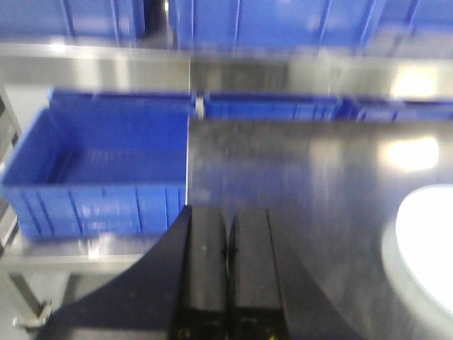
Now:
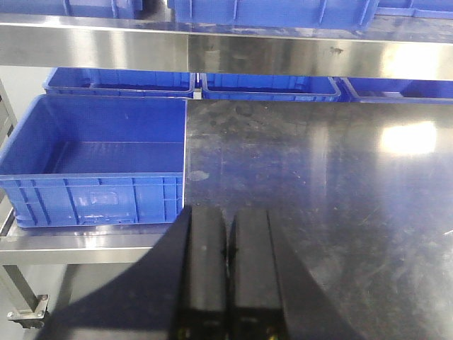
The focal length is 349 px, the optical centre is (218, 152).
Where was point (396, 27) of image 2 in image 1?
[396, 44]
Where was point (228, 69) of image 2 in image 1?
[230, 87]
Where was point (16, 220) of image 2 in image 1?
[21, 229]
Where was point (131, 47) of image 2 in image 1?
[133, 67]
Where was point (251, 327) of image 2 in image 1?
on the gripper
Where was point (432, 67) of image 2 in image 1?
[433, 83]
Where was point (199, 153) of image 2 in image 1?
[201, 170]
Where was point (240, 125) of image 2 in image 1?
[241, 142]
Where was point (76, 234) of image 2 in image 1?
[79, 243]
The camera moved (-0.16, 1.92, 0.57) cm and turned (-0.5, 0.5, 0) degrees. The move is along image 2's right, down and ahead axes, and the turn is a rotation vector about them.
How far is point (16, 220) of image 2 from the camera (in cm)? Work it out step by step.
Same point in image 1: (21, 229)
Lens distortion: small
Without the rotation = (21, 229) rotated by (0.5, -0.5, 0) degrees = (17, 226)
Disparity in y = 226 - 220 = 6 px, too small to triangulate
Estimated depth ~ 83.7 cm
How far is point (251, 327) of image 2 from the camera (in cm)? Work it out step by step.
Same point in image 1: it moves with the camera, so can't triangulate
Estimated depth ~ 7.6 cm
